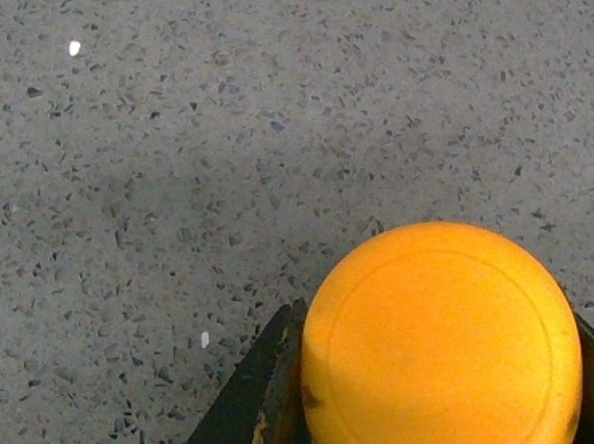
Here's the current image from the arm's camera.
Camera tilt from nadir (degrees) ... 21
